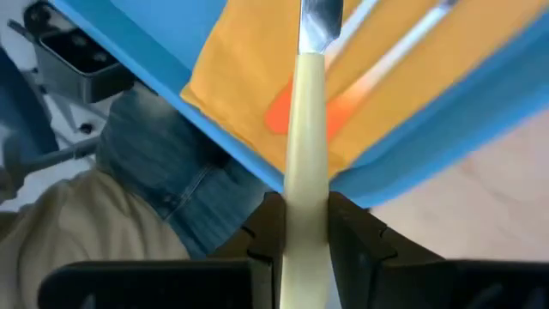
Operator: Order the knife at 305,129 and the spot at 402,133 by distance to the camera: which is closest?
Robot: The knife at 305,129
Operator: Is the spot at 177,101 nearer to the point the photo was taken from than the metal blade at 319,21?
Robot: No
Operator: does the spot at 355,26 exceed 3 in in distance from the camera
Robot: Yes
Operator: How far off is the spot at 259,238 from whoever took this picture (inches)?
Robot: Approximately 2.7 in
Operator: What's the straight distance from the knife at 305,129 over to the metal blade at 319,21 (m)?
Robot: Approximately 0.039 m
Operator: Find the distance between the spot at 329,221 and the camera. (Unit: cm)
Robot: Approximately 9.1 cm
